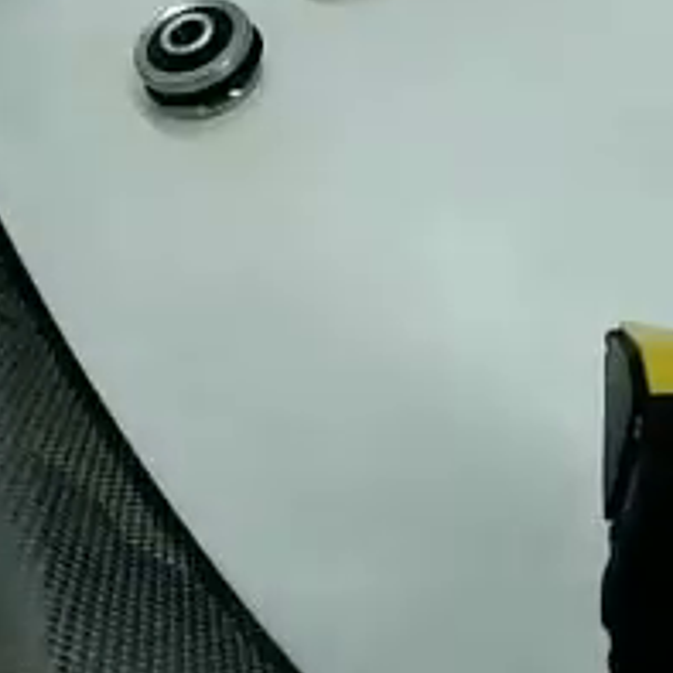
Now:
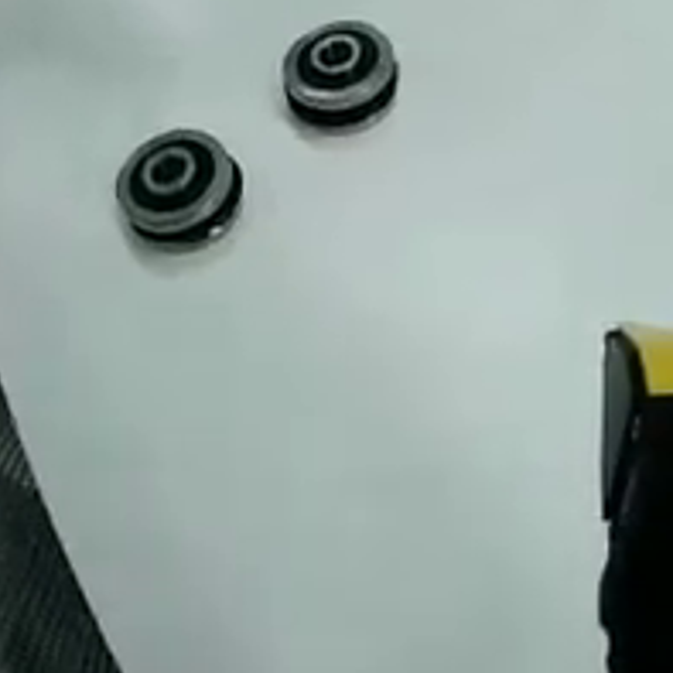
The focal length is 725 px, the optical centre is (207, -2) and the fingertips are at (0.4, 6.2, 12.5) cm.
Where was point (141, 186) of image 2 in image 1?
[160, 50]
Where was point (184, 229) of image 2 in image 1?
[205, 89]
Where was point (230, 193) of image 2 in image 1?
[249, 52]
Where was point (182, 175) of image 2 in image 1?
[201, 37]
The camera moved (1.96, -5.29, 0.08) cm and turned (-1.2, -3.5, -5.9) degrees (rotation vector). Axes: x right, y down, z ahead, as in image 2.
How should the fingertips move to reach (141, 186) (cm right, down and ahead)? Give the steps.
In image 1: (160, 50)
Lens distortion: small
With the camera's turn undone = (160, 50) rotated by (1.2, 3.5, 5.9) degrees = (200, 32)
Disparity in y = 32 - 186 = -154 px
Pixels from centre = 32 - (-2) = 34 px
Depth = (focal length × move down - pixels from centre × move ahead) / disparity = (725 × (-5.29) - 34 × 0.08) / (-154) = (-3835.25 - 2.72) / (-154) = -3837.97 / (-154) = 24.9 cm
Right of the camera = (x - centre x) × depth / focal length = (141 - 207) × 24.9 / 725 = -2.3 cm
Down from the camera = (y - centre y) × depth / focal length = (186 - (-2)) × 24.9 / 725 = 6.5 cm
From the fingertips = (right, down, depth) - fingertips = (-2.3, 6.5, 24.9) - (0.4, 6.2, 12.5) = (-2.7, 0.3, 12.4) cm
Would closing now pinch that exact spot? no
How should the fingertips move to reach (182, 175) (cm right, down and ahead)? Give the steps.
In image 1: (201, 37)
Lens distortion: small
With the camera's turn undone = (201, 37) rotated by (1.2, 3.5, 5.9) degrees = (242, 23)
Disparity in y = 23 - 175 = -152 px
Pixels from centre = 23 - (-2) = 25 px
Depth = (focal length × move down - pixels from centre × move ahead) / disparity = (725 × (-5.29) - 25 × 0.08) / (-152) = (-3835.25 - 2) / (-152) = -3837.25 / (-152) = 25.2 cm
Right of the camera = (x - centre x) × depth / focal length = (182 - 207) × 25.2 / 725 = -0.9 cm
Down from the camera = (y - centre y) × depth / focal length = (175 - (-2)) × 25.2 / 725 = 6.2 cm
From the fingertips = (right, down, depth) - fingertips = (-0.9, 6.2, 25.2) - (0.4, 6.2, 12.5) = (-1.3, 0.0, 12.7) cm
Would closing now pinch that exact spot? no
